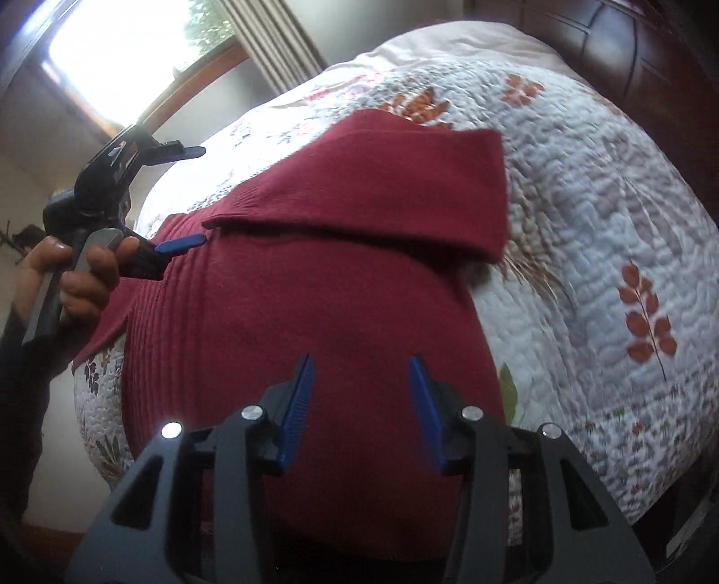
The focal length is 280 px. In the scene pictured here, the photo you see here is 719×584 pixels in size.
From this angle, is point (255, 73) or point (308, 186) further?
point (255, 73)

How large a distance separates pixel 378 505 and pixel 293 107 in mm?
1149

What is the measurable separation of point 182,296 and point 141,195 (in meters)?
2.538

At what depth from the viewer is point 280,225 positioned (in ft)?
0.797

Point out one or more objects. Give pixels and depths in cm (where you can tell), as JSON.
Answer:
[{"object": "quilt", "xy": [607, 202]}, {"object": "sweater", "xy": [292, 315], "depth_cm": 20.8}]

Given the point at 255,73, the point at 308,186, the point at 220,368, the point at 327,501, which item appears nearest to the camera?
the point at 327,501

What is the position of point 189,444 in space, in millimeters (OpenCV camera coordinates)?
(-53, 47, 64)

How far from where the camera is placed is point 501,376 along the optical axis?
0.654ft

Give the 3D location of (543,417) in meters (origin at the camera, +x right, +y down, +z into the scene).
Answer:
(0.165, 0.111, 0.191)

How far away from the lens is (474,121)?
0.947 ft

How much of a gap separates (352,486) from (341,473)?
1.4cm

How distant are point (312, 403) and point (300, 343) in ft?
0.148

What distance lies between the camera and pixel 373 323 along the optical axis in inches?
7.90

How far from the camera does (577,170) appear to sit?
21.5cm

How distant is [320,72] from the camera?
4.283ft

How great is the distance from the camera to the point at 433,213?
0.230 metres

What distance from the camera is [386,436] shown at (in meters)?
0.171

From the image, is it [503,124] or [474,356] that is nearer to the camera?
[474,356]
